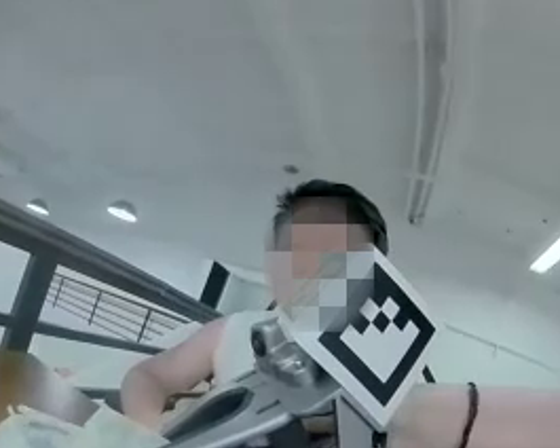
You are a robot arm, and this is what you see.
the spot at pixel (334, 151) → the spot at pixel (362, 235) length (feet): 11.8
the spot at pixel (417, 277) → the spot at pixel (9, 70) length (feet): 19.4
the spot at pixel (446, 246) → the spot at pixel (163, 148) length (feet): 13.4
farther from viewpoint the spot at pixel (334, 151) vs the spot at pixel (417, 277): spot at pixel (417, 277)
